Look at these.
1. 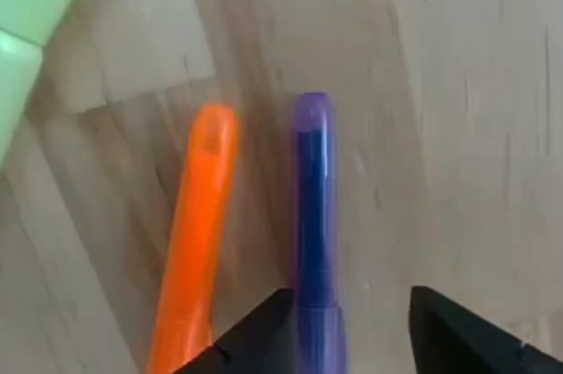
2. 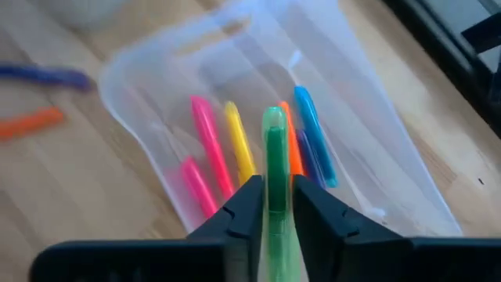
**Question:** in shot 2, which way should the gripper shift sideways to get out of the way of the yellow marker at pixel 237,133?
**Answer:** right

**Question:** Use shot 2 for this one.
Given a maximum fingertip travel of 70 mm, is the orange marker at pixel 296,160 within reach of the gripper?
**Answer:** no

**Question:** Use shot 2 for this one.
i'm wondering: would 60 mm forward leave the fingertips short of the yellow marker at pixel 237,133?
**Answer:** yes

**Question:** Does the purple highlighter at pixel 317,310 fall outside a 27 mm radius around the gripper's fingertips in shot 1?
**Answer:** no

